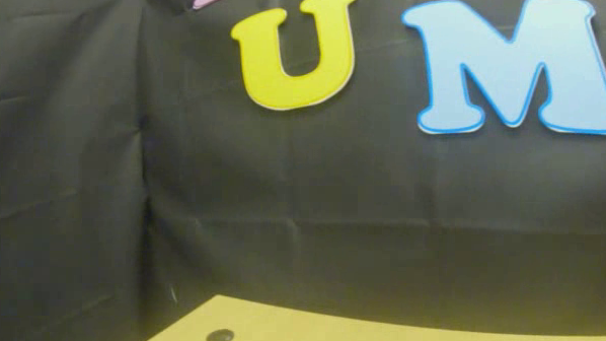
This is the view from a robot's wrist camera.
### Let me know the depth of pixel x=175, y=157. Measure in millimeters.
approximately 910 millimeters

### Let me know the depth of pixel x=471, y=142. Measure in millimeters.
approximately 495 millimeters

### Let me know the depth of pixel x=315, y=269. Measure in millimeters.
approximately 687 millimeters

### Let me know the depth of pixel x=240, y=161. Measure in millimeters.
approximately 787 millimeters

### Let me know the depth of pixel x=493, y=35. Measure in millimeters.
approximately 455 millimeters

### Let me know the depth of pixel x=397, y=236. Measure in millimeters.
approximately 578 millimeters

